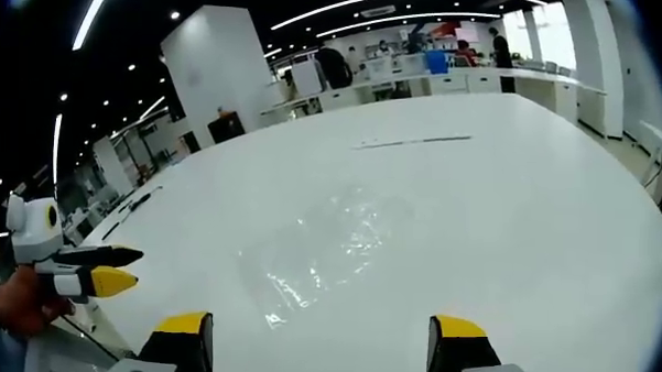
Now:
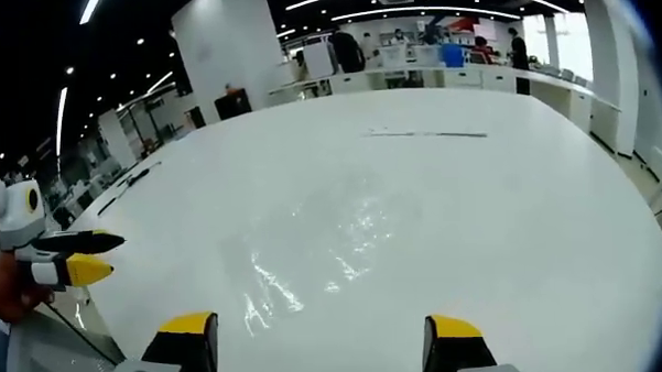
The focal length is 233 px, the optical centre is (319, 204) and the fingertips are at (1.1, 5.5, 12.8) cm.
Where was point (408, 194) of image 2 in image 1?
[401, 200]
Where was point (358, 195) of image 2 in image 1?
[354, 205]
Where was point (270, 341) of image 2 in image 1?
[278, 343]
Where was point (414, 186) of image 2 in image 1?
[407, 192]
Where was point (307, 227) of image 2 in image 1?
[310, 238]
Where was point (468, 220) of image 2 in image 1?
[459, 218]
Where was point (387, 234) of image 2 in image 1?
[384, 239]
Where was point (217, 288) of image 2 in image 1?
[229, 298]
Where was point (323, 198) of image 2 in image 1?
[321, 211]
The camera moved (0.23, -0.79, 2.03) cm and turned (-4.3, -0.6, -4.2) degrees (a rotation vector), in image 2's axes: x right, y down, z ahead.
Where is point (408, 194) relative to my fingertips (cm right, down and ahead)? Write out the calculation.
Match in image 1: (401, 200)
Lens distortion: small
With the camera's turn undone = (401, 200) rotated by (4.3, 0.6, 4.2) degrees = (405, 189)
Parallax in y = 189 - 194 = -5 px, too small to triangulate
Depth by eye ≈ 29.9 cm
Right of the camera ≈ 12.0 cm
Down from the camera ≈ -1.3 cm
From the fingertips = (right, down, depth) - fingertips = (12.0, -1.3, 29.9) - (1.1, 5.5, 12.8) = (10.9, -6.8, 17.1) cm
Between the fingers? no
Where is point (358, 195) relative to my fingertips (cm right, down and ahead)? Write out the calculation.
Match in image 1: (354, 205)
Lens distortion: small
With the camera's turn undone = (354, 205) rotated by (4.3, 0.6, 4.2) degrees = (357, 190)
Parallax in y = 190 - 195 = -5 px, too small to triangulate
Depth by eye ≈ 32.8 cm
Right of the camera = (x - centre x) · depth / focal length = (358 - 319) · 32.8 / 233 = 5.5 cm
Down from the camera = (y - centre y) · depth / focal length = (195 - 204) · 32.8 / 233 = -1.3 cm
From the fingertips = (right, down, depth) - fingertips = (5.5, -1.3, 32.8) - (1.1, 5.5, 12.8) = (4.4, -6.8, 20.0) cm
Between the fingers? no
